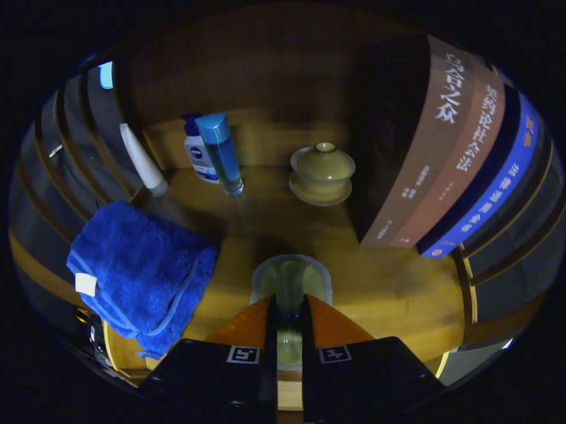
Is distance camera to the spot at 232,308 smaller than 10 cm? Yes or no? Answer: No.
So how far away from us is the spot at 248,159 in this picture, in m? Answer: ~0.313 m.
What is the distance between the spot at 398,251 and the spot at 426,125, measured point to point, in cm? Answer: ~17.8 cm.
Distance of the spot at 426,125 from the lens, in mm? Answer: ~83 mm.
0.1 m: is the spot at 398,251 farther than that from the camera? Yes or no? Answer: Yes.
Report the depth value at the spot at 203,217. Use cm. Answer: ~26.2 cm.
